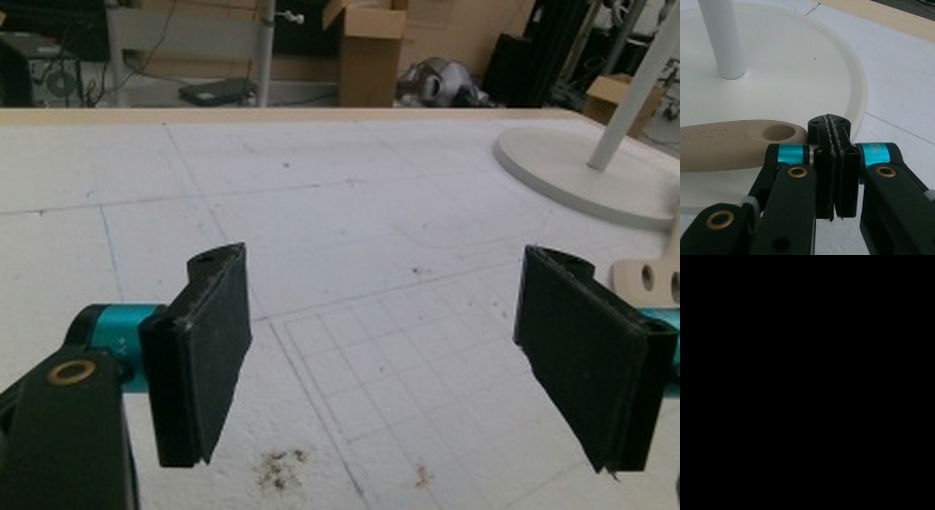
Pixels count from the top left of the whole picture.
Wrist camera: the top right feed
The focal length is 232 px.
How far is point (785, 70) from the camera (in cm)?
18.2
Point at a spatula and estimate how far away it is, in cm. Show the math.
Location: (685, 144)
Opposite edges: (690, 127), (693, 171)
Size in pixels = sqrt((693 - 690)^2 + (171 - 127)^2) = 44 px
Actual size: about 2.4 cm
Depth = focal length * actual size / size in pixels = 232 * 2.4 / 44 = 12.7 cm
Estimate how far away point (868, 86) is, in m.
0.20
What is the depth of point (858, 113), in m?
0.16
